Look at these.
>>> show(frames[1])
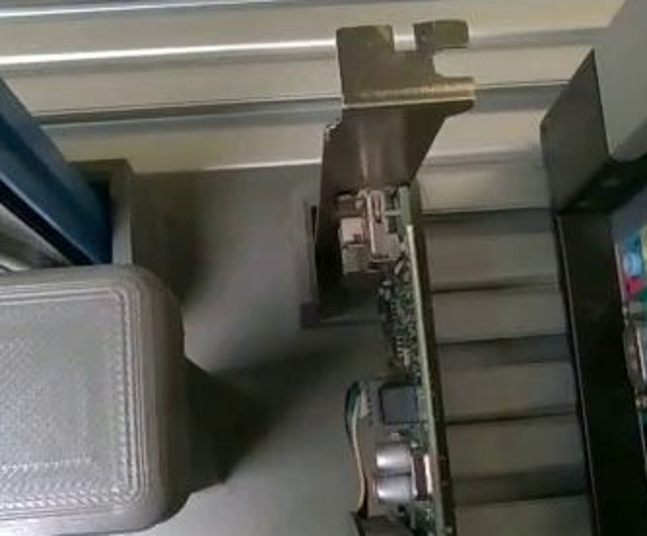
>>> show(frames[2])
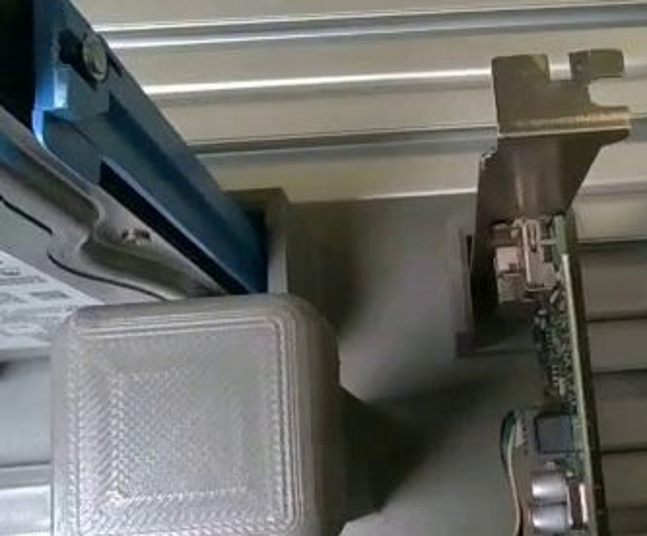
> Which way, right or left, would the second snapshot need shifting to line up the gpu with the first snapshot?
left
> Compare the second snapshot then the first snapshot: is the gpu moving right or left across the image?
left
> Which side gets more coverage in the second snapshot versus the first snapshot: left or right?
left
